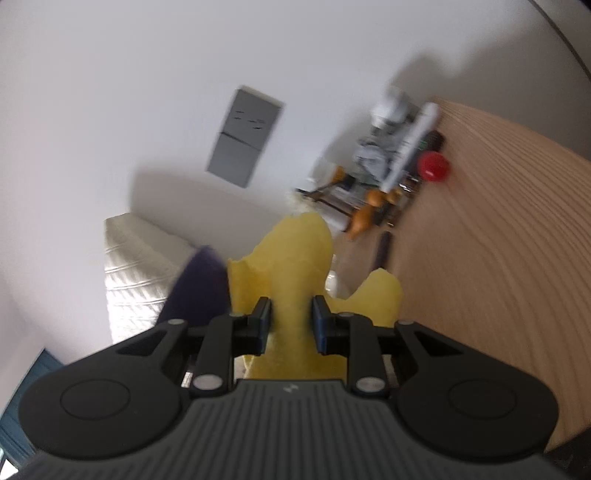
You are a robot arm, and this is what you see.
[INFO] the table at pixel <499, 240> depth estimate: 15.0 cm
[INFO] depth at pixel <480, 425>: 3.9 cm
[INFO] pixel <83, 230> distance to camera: 63.6 cm
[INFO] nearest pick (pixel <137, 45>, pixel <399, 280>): Pixel <399, 280>
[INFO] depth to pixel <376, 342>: 7.6 cm
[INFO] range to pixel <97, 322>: 91.2 cm
